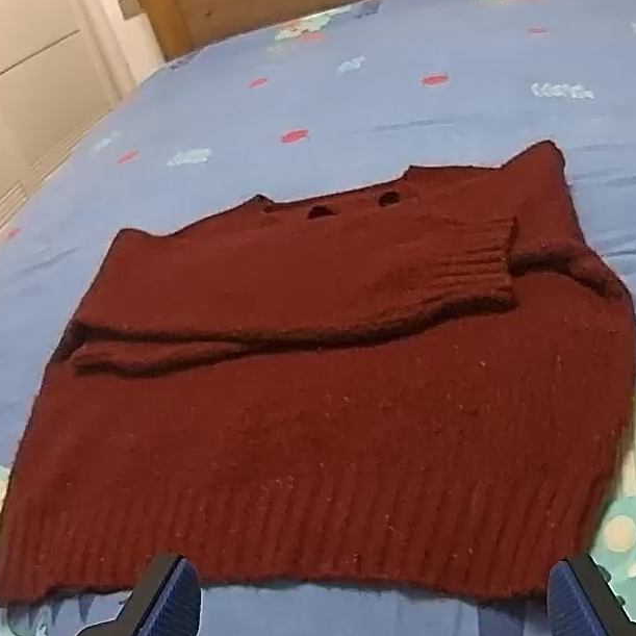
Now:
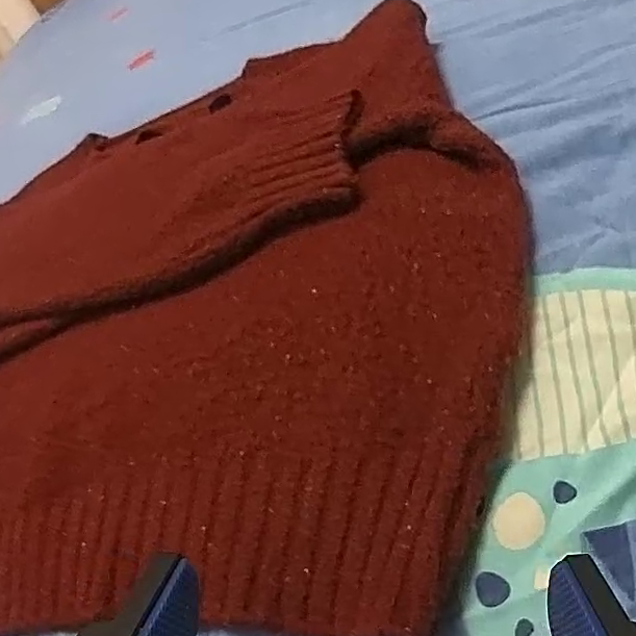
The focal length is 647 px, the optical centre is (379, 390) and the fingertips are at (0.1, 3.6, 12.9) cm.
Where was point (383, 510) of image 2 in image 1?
[530, 516]
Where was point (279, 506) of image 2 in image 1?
[450, 506]
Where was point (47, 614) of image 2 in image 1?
[229, 570]
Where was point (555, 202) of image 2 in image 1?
out of view
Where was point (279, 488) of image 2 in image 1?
[451, 495]
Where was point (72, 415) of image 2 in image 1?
[265, 422]
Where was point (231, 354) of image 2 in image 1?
[415, 398]
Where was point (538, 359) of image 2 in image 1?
out of view
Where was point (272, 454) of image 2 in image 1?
[446, 471]
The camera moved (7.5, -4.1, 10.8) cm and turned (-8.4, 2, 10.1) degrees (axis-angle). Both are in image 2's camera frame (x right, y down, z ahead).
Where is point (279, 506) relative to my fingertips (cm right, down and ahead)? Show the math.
In image 1: (450, 506)
Lens distortion: small
Without the rotation = (450, 506) rotated by (8.4, -2, -10.1) degrees = (437, 398)
Disparity in x = 437 − 279 = 158 px
Pixels from centre = 437 − 379 = 58 px
Depth = (focal length × move right − pixels from centre × move ahead) / disparity = (647 × 7.5 − 58 × 10.8) / 158 = (4852.5 − 626.4) / 158 = 4226.1 / 158 = 26.7 cm
Right of the camera = (x − centre x) × depth / focal length = (279 − 379) × 26.7 / 647 = -4.1 cm
Down from the camera = (y − centre y) × depth / focal length = (506 − 390) × 26.7 / 647 = 4.8 cm
From the fingertips = (right, down, depth) − fingertips = (-4.1, 4.8, 26.7) − (0.1, 3.6, 12.9) = (-4.2, 1.2, 13.8) cm
Between the fingers? no
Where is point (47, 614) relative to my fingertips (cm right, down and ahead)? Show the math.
In image 1: (229, 570)
Lens distortion: too large to triangulate
Estimated depth ≈ 27.4 cm
Right of the camera ≈ -16.4 cm
Down from the camera ≈ 11.1 cm
From the fingertips = (right, down, depth) − fingertips = (-16.4, 11.1, 27.4) − (0.1, 3.6, 12.9) = (-16.5, 7.5, 14.5) cm
Between the fingers? no
